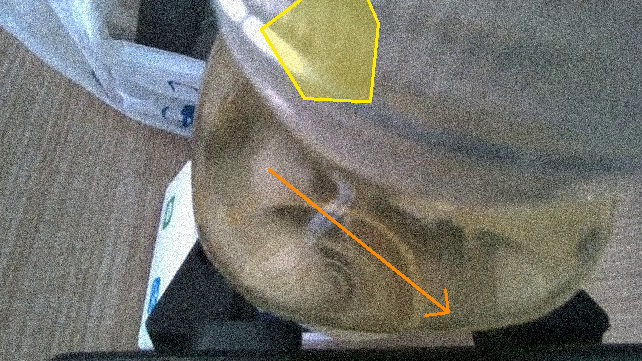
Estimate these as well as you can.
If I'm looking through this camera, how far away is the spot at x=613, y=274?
Approximately 0.228 m.

